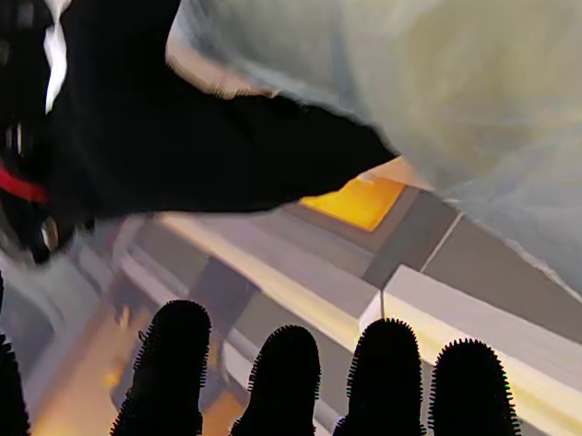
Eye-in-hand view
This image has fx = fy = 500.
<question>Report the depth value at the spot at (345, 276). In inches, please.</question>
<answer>About 21.3 inches.</answer>
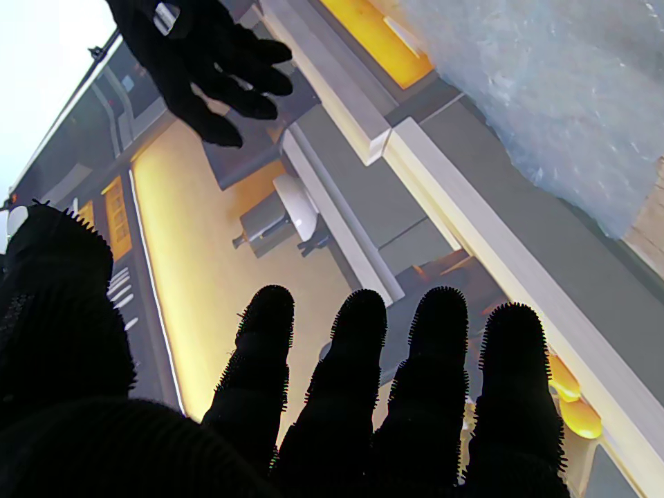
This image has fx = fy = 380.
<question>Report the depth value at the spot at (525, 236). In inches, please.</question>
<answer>About 18.9 inches.</answer>
